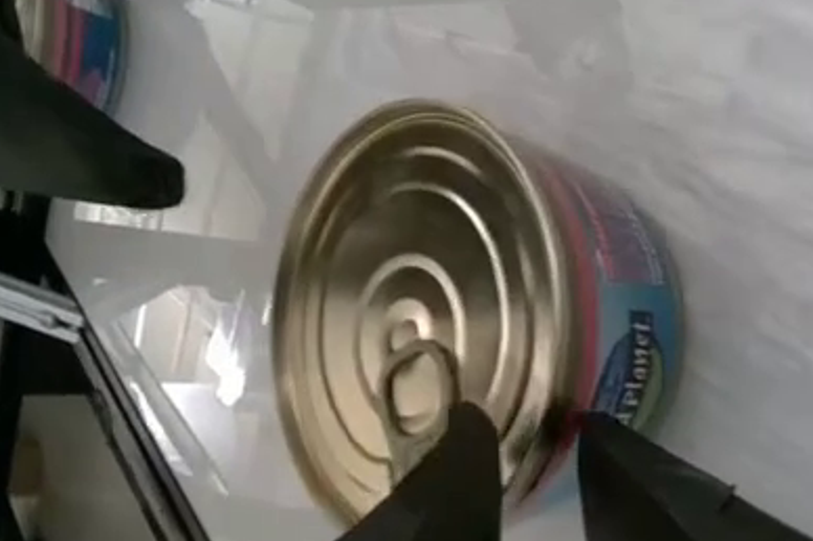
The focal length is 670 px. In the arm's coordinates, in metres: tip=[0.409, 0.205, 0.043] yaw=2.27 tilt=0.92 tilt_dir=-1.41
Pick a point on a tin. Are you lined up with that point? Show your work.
Tin: at (476, 284)
Spot straight below the gripper: (539, 432)
Gap right in the image ≈ -0.011 m
Gap up in the image ≈ 0.025 m
Image right, in the arm's axes = (cos(yaw), sin(yaw)) = (cos(2.27), sin(2.27)) = (-0.644, 0.765)
Image up, in the arm's axes = (-sin(yaw), cos(yaw)) = (-0.765, -0.644)
Move = gap right × image right + gap up × image up = -0.011 × (-0.644, 0.765) + 0.025 × (-0.765, -0.644) = (-0.012, -0.025) m
Target = tip + move = (0.409, 0.205) + (-0.012, -0.025) = (0.397, 0.180) m
Distance to move = √((-0.012)² + (-0.025)²) = 0.028 m
Lined up (within 0.02 m)? 0.028 ≥ 0.02, so no
